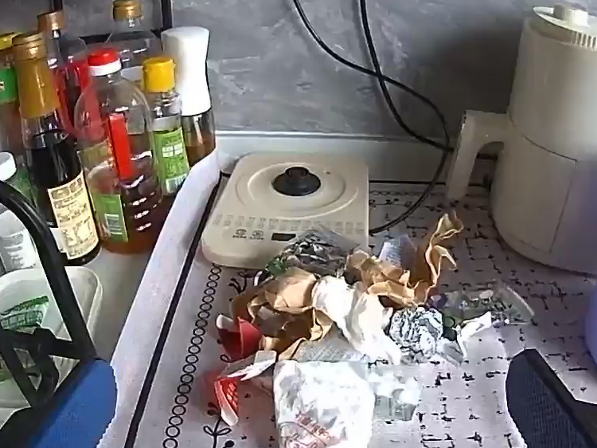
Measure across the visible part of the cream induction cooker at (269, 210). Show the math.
Real span ≈ 17.2 cm
Edge pixels: (212, 210), (368, 210)
Span in pixels = 368 − 212 = 156 px
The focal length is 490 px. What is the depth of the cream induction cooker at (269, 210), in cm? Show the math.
Depth = focal length × real span / span in pixels = 490 × 17.2 / 156 = 54.0 cm
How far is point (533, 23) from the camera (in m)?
0.435
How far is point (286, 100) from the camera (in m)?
0.634
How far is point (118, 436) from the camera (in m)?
0.324
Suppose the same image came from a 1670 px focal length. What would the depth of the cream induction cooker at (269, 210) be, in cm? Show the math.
Depth = focal length × real span / span in pixels = 1670 × 17.2 / 156 = 184.1 cm
